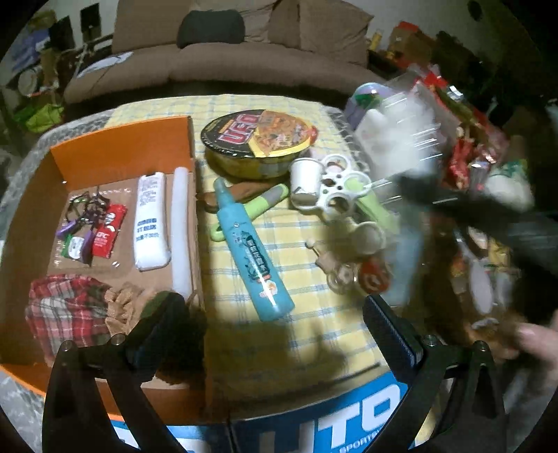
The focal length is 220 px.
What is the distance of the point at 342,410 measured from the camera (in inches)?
4.99

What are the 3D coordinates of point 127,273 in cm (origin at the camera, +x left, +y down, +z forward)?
(16.9, 4.8, 20.2)

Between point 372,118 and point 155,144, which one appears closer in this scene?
point 155,144

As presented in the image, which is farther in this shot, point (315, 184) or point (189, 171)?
point (189, 171)

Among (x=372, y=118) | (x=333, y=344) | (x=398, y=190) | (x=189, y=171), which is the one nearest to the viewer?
(x=398, y=190)

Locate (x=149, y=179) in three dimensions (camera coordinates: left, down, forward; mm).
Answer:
(173, -72, 257)

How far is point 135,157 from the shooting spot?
0.241 metres

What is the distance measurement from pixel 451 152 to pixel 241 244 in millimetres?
368

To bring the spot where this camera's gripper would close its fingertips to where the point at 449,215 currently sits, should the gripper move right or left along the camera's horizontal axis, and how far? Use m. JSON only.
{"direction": "right", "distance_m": 0.104}

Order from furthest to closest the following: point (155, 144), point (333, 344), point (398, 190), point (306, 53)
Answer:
point (306, 53)
point (155, 144)
point (333, 344)
point (398, 190)

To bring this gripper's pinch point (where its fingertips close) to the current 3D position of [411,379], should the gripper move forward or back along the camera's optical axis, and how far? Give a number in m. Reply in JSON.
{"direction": "back", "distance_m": 0.077}

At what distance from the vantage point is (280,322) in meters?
0.216

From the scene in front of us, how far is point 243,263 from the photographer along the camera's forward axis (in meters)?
0.215

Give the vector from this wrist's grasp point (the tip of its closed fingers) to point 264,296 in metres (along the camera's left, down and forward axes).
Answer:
(0.010, 0.029, 0.073)

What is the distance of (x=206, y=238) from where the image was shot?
0.247 meters

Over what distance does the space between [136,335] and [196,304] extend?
0.184 feet

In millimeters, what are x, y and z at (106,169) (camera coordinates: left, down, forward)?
(247, -92, 236)

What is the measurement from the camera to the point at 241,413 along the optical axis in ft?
0.503

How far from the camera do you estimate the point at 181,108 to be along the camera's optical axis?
383mm

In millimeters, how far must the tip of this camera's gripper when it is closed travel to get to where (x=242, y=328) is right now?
104

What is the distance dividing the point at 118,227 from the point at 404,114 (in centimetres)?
55.5

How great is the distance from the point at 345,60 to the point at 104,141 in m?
1.524

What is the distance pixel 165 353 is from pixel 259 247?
6.09 inches

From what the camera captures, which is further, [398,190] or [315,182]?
[315,182]

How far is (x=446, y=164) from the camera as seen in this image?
26.2 centimetres

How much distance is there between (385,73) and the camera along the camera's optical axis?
3.333 feet

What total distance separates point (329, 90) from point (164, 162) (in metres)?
0.959
